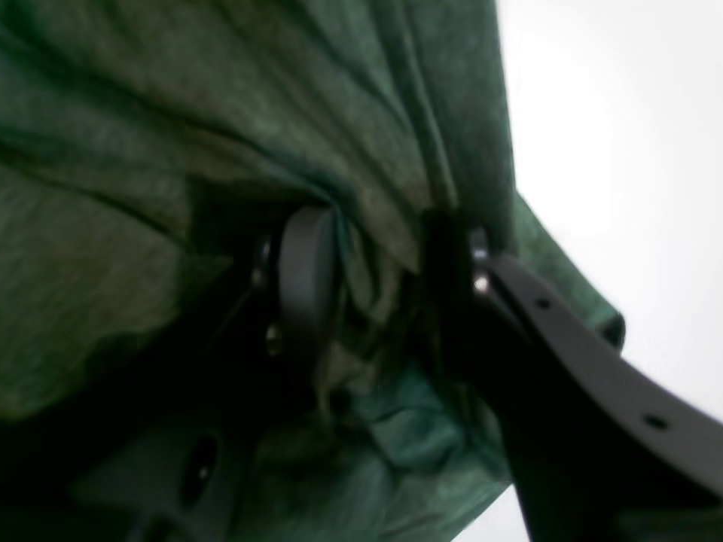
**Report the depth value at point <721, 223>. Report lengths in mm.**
The camera is 149 mm from point <721, 223>.

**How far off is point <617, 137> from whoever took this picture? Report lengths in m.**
Roughly 0.13 m from the viewpoint.

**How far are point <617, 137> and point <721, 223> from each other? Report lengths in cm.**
approx 6 cm

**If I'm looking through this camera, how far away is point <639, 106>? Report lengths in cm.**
Roughly 13 cm from the viewpoint.

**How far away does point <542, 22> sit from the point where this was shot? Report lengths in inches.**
Approximately 4 in.

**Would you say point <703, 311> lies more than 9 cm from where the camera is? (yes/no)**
yes

